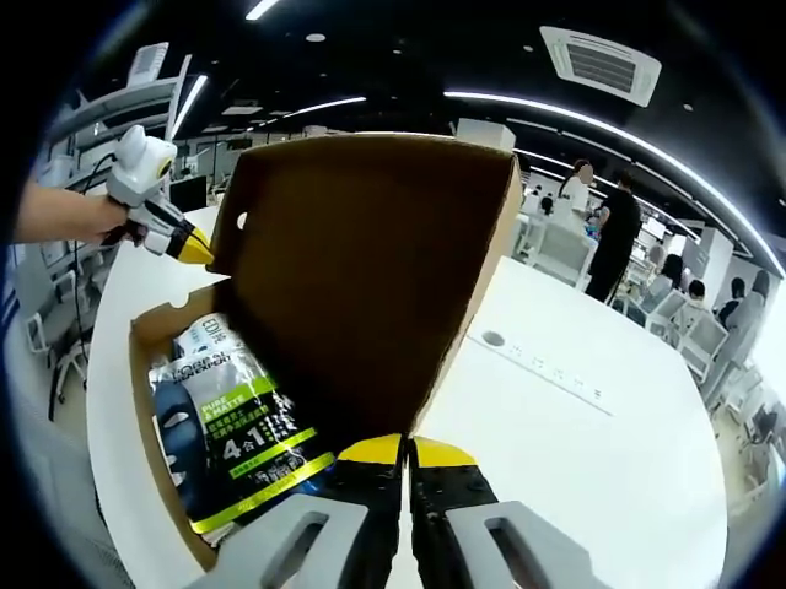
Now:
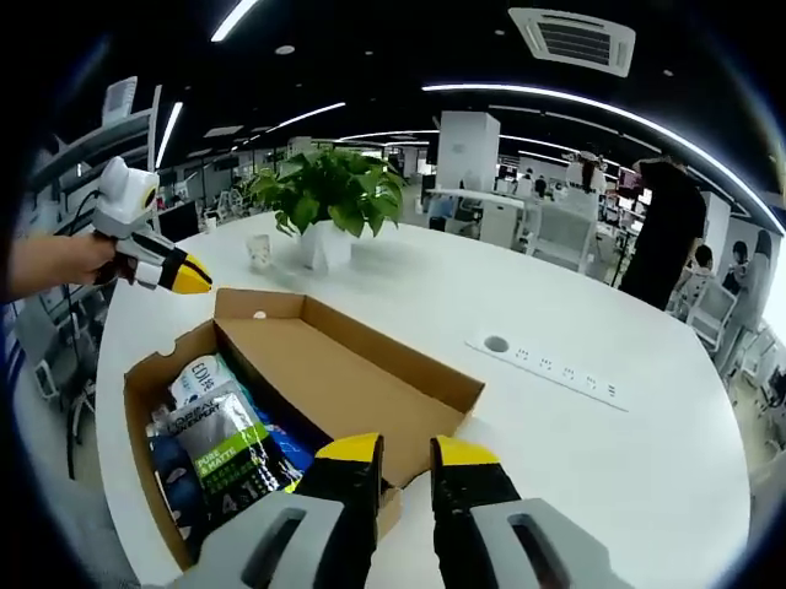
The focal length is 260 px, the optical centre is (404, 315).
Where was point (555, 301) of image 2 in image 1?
[551, 309]
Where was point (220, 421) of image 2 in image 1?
[230, 370]
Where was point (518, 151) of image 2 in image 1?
[530, 167]
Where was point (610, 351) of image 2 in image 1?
[599, 360]
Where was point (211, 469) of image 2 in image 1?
[216, 415]
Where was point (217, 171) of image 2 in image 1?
[230, 150]
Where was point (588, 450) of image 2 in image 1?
[574, 443]
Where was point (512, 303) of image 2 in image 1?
[510, 306]
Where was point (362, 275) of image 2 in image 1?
hidden
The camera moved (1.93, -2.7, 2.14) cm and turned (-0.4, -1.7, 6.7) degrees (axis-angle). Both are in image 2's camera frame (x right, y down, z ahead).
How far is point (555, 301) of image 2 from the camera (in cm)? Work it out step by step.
In image 1: (551, 309)
Lens distortion: too large to triangulate
Estimated depth: about 54.8 cm
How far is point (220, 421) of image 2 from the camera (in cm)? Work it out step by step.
In image 1: (230, 370)
Lens distortion: too large to triangulate
Estimated depth: about 16.7 cm
